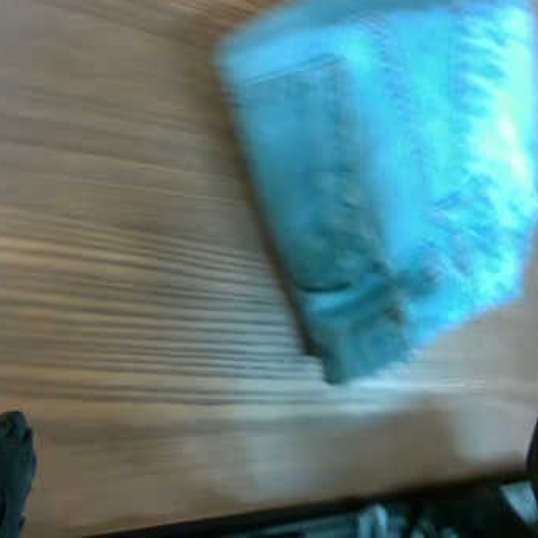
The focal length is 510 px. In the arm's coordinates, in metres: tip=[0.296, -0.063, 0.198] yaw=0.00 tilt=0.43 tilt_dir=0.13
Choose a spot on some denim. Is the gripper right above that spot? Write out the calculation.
Denim: pixel (381, 74)
Where the gripper would land: (116, 174)
Gap right in the picture ≈ 0.128 m
Gap up in the picture ≈ 0.051 m
Picture right, in the arm's axes = (cos(yaw), sin(yaw)) = (cos(0.00), sin(0.00)) = (1.000, 0.000)
Picture up, in the arm's axes = (-sin(yaw), cos(yaw)) = (0.000, 1.000)
Move = gap right × picture right + gap up × picture up = 0.128 × (1.000, 0.000) + 0.051 × (0.000, 1.000) = (0.128, 0.051) m
Goal = tip + move = (0.296, -0.063) + (0.128, 0.051) = (0.424, -0.012) m
Distance to move = √(0.128² + 0.051²) = 0.138 m
Lined up (within 0.02 m)? 0.138 ≥ 0.02, so no
